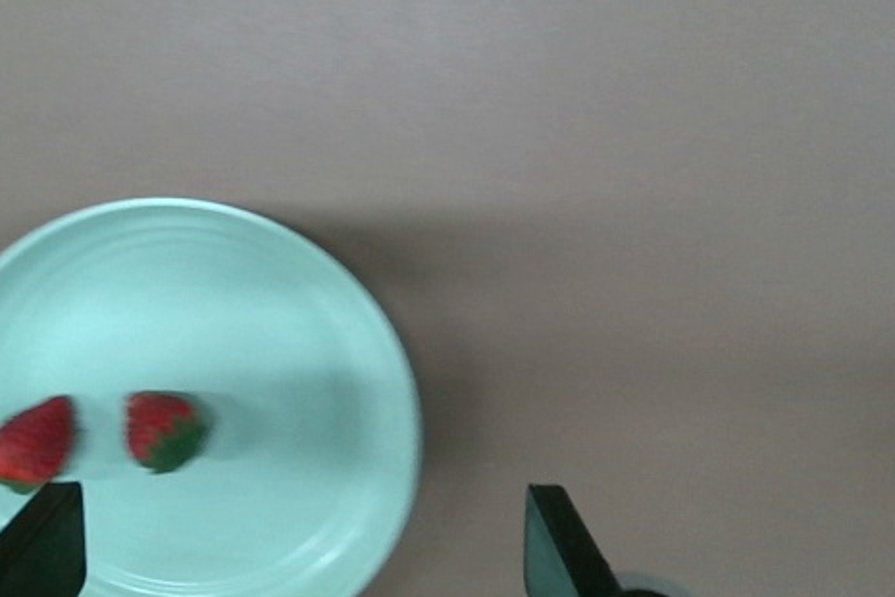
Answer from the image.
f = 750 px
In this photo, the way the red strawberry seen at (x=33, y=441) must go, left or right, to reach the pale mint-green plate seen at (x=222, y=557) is right.
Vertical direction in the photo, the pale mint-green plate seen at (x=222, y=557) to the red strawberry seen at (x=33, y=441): up.
